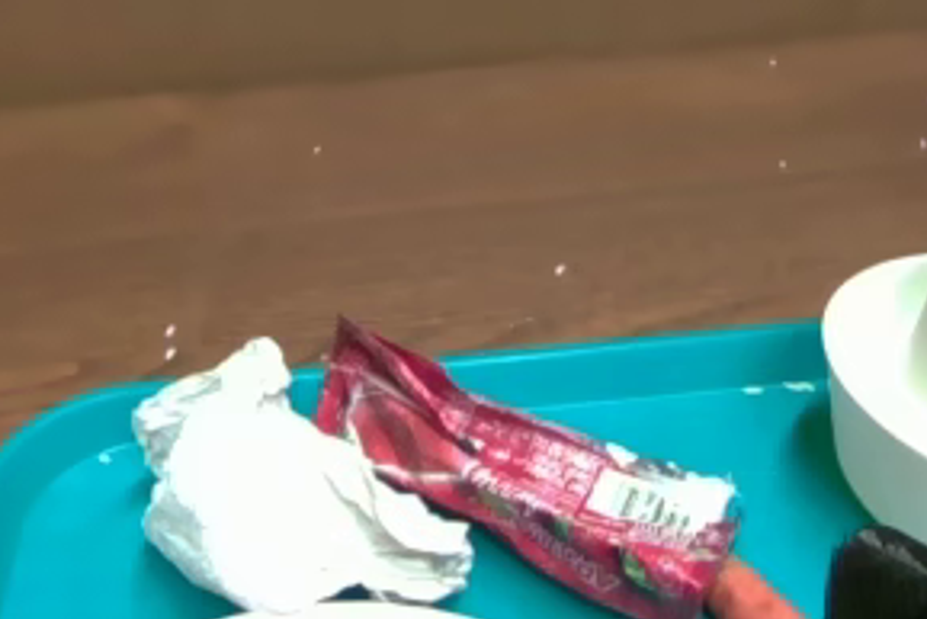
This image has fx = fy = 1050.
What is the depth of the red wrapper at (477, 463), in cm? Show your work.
Actual span: about 13.1 cm
Opposite edges: (321, 397), (720, 567)
Apparent span = sqrt((720 - 321)^2 + (567 - 397)^2) = 434 px
Distance = focal length * actual span / apparent span = 1050 * 13.1 / 434 = 31.7 cm
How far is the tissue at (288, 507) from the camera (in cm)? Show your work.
Actual span: about 5.6 cm
Opposite edges: (212, 588), (347, 446)
Apparent span = sqrt((347 - 212)^2 + (588 - 446)^2) = 196 px
Distance = focal length * actual span / apparent span = 1050 * 5.6 / 196 = 30.0 cm
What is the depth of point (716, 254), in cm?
43.3
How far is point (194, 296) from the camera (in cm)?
43.0
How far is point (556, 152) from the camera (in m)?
0.519
